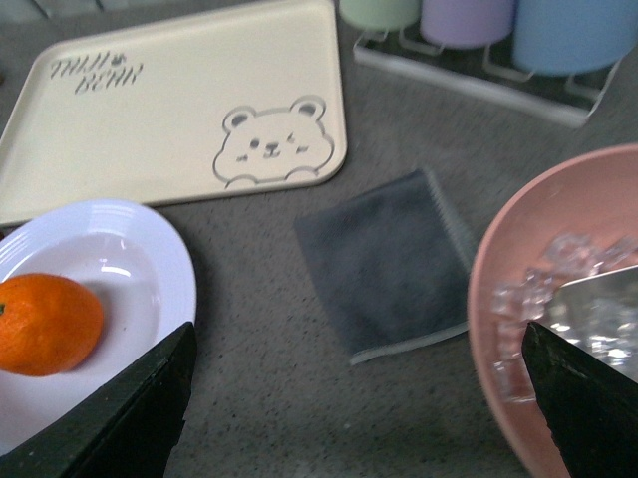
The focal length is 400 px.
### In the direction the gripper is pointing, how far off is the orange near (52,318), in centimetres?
12.5 centimetres along the approach axis.

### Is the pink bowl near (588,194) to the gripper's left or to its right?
That's right.

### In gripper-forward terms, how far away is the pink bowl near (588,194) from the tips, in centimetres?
It's 12.9 centimetres.

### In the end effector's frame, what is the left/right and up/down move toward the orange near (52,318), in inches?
It's 7.3 inches left and 4.1 inches down.

